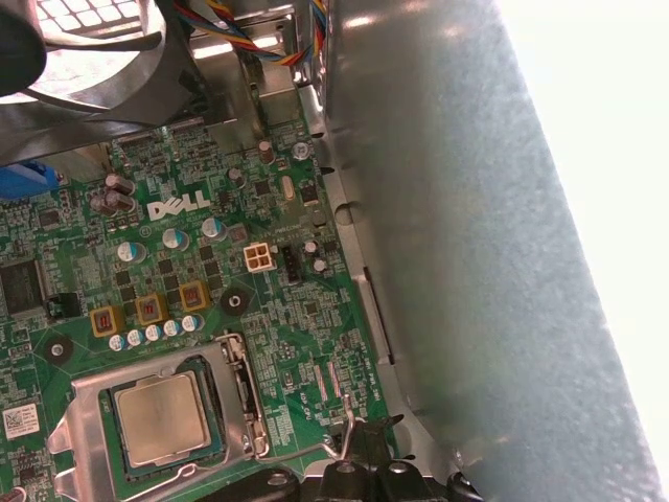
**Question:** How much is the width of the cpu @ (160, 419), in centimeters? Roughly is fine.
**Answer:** Maybe 3 cm.

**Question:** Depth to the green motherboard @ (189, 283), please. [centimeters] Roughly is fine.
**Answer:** Roughly 17 cm from the viewpoint.

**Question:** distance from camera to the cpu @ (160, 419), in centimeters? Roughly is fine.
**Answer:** 16 cm from the camera.

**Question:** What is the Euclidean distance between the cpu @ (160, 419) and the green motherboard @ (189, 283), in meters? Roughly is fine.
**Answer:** roughly 0.05 m

